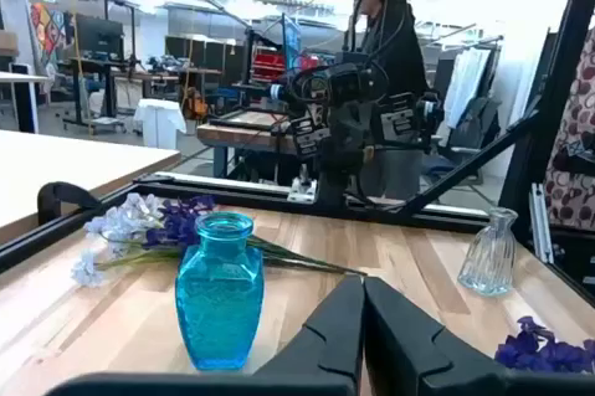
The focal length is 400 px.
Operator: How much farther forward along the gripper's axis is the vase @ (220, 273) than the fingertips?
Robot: ~174 millimetres
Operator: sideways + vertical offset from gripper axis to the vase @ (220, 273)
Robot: left 93 millimetres / down 80 millimetres
